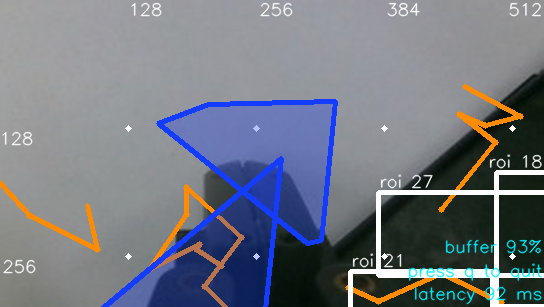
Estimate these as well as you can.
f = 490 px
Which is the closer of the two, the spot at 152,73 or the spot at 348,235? the spot at 348,235
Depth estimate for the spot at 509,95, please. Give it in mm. about 119 mm
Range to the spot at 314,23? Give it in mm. about 128 mm
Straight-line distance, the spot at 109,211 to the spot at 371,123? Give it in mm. about 66 mm
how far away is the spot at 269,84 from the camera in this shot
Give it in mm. about 124 mm
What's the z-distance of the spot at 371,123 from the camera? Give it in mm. about 120 mm
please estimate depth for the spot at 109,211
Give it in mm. about 117 mm
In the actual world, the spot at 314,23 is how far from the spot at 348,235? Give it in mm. about 56 mm
